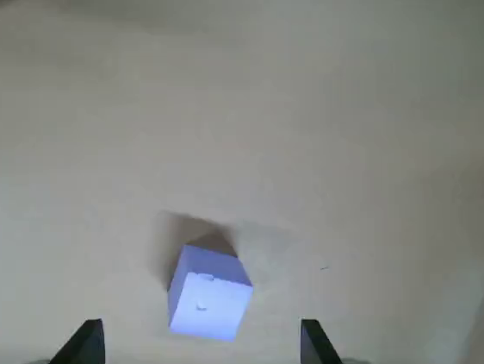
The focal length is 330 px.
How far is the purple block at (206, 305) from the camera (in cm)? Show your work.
Physical size ≈ 8.0 cm
Opposite edges: (199, 337), (220, 252)
Apparent size = √((220 − 199)² + (337 − 252)²) = 88 px
Depth = focal length × physical size ÷ apparent size = 330 × 8.0 ÷ 88 = 30.0 cm
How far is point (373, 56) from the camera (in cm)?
30.8
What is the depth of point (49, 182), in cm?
29.2
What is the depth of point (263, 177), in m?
0.323
